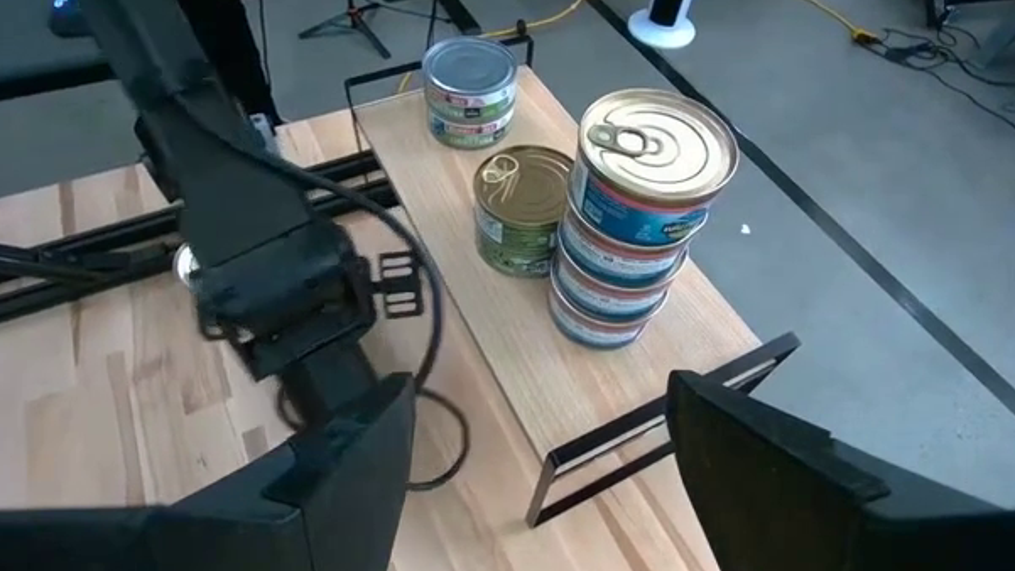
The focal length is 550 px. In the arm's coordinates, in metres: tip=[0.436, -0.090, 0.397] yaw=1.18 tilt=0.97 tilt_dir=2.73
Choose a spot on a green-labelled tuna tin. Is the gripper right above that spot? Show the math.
Green-labelled tuna tin: pixel (470, 65)
Where the gripper would land: below the image
Offset right in the image ~ -0.032 m
Offset up in the image ~ 0.409 m
Image right, in the arm's axes = (cos(yaw), sin(yaw)) = (cos(1.18), sin(1.18)) = (0.381, 0.925)
Image up, in the arm's axes = (-sin(yaw), cos(yaw)) = (-0.925, 0.381)
Move = offset right * image right + offset up * image up = -0.032 * (0.381, 0.925) + 0.409 * (-0.925, 0.381) = (-0.391, 0.126) m
New position = tip + move = (0.436, -0.090) + (-0.391, 0.126) = (0.045, 0.036) m
Length of the move = sqrt((-0.391)**2 + 0.126**2) = 0.411 m
Lined up (within 0.02 m)? 0.411 >= 0.02, so no
